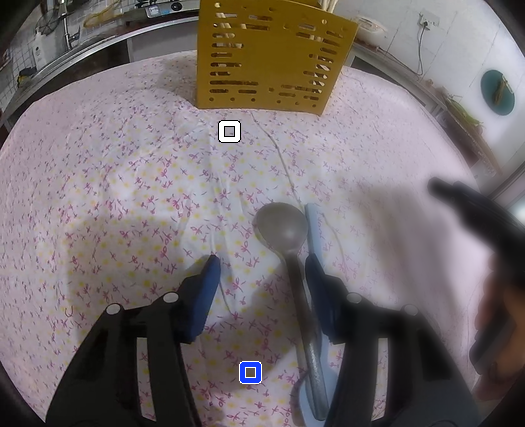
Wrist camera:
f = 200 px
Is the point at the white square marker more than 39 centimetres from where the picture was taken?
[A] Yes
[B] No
B
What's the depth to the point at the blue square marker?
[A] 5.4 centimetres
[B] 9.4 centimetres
B
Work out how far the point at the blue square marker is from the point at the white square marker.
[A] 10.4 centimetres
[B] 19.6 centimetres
B
